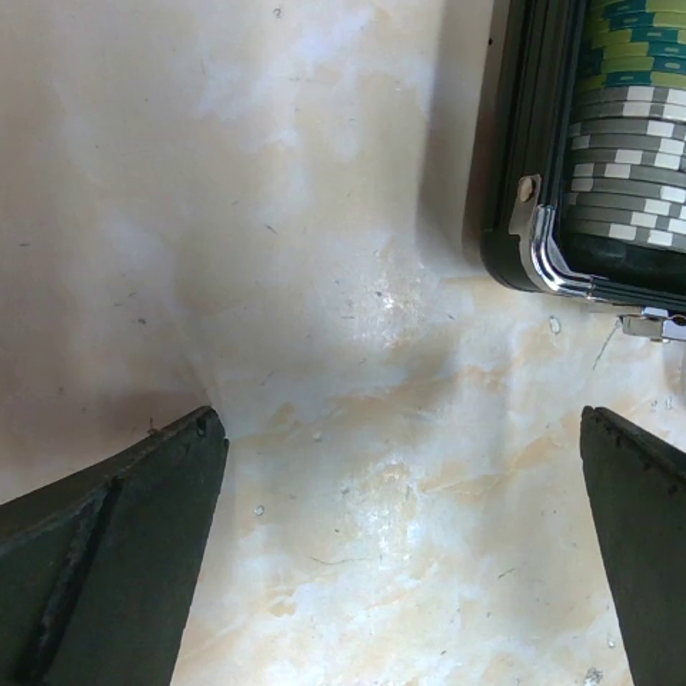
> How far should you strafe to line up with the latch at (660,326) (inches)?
About 3 inches to the right, I think.
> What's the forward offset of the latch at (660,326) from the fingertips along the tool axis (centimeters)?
Still 3 centimeters.
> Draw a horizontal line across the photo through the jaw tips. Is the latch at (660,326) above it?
Yes.
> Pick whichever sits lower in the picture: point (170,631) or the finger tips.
Point (170,631) is lower in the picture.
